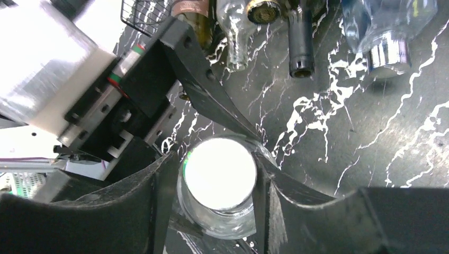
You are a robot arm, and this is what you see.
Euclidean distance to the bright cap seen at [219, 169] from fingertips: 1.3 inches
